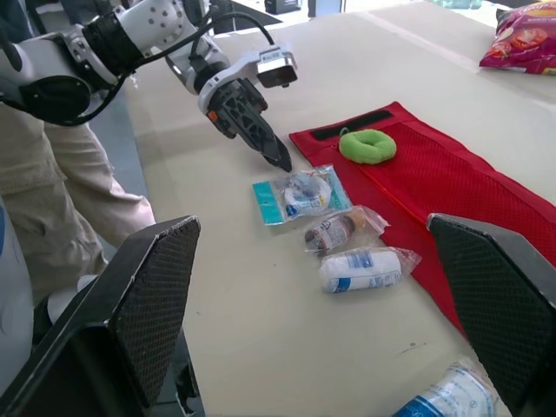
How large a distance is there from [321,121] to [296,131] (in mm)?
42

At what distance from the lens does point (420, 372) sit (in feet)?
0.794

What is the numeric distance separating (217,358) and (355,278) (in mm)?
126

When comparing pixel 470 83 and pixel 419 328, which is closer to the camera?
pixel 419 328

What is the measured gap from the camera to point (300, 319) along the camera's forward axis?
0.906 feet

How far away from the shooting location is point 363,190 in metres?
0.368

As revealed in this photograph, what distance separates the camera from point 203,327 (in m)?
0.276

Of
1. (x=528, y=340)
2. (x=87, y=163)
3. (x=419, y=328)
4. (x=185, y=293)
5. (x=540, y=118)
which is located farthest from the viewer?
(x=87, y=163)

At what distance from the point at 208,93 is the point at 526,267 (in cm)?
37.2

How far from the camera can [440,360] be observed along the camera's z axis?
9.74 inches

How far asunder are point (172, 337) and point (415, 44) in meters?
0.754

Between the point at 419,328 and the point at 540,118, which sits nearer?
the point at 419,328

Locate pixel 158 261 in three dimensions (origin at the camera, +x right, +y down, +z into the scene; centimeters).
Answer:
(-2.6, 1.2, 7.3)

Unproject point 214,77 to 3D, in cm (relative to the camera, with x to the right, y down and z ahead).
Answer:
(-7.4, -14.9, 38.7)

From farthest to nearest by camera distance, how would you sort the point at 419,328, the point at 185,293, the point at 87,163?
the point at 87,163
the point at 419,328
the point at 185,293

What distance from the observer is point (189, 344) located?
0.873ft

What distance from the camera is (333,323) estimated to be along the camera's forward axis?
272mm

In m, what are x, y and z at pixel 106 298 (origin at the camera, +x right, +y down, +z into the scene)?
(-0.031, 0.016, 0.060)

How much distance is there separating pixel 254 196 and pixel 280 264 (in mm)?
97

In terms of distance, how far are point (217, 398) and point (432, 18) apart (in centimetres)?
87.8

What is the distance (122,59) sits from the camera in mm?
367

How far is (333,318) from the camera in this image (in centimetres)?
27.5

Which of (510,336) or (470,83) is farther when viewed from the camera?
(470,83)
